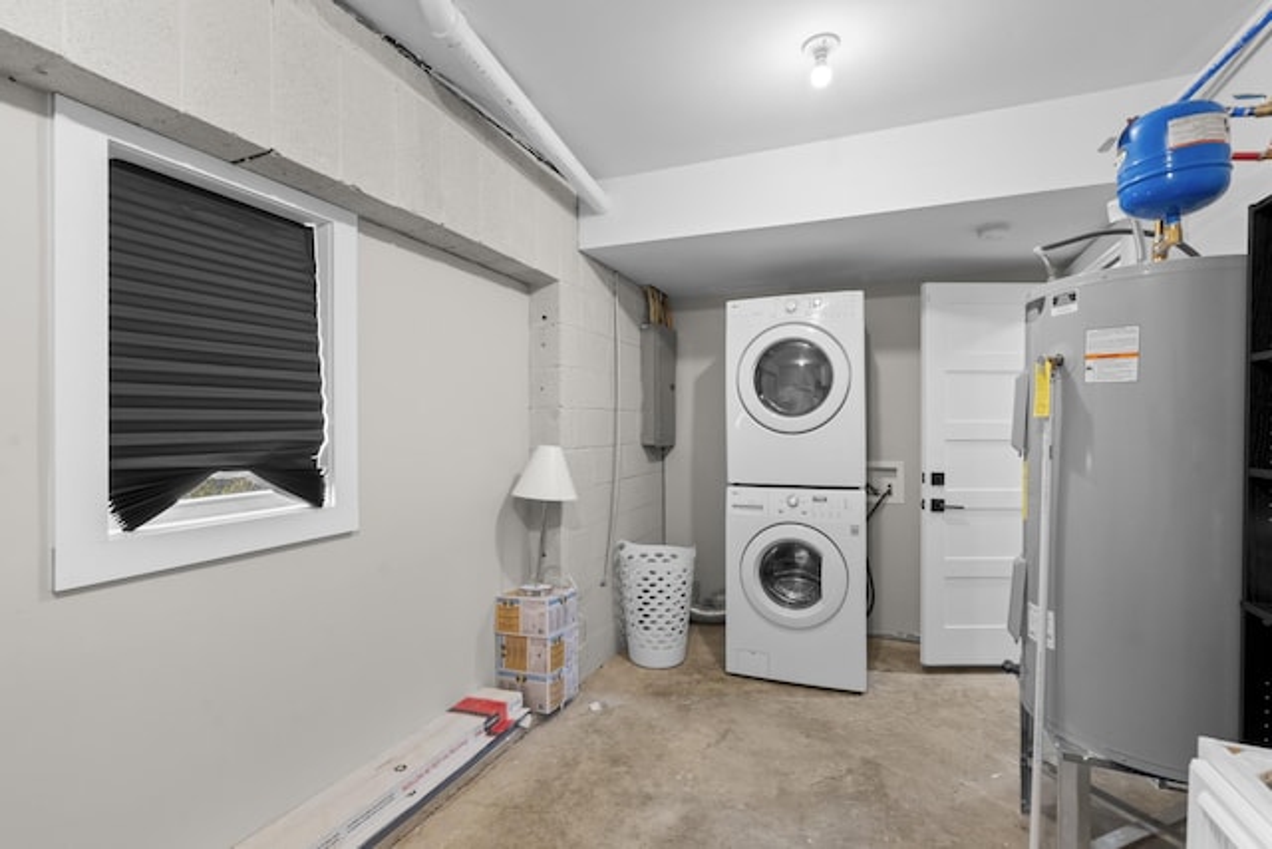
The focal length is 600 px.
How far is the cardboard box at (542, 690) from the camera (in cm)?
248.8
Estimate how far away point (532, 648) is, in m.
2.498
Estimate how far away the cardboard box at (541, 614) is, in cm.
249.8
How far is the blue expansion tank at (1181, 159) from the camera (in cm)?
135.9
